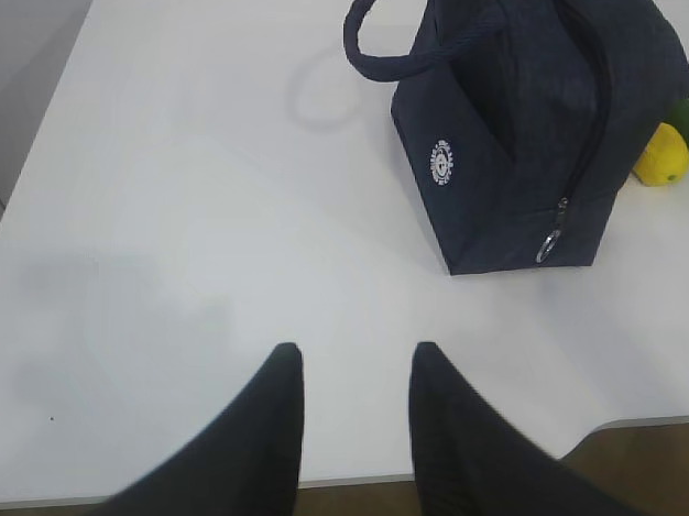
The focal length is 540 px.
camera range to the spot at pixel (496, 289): 42 centimeters
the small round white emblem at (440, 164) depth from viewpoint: 41 centimeters
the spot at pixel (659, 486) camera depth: 34 centimeters
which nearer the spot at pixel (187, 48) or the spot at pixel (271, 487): the spot at pixel (271, 487)
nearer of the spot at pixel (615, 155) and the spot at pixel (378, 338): the spot at pixel (615, 155)
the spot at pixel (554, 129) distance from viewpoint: 30 centimeters
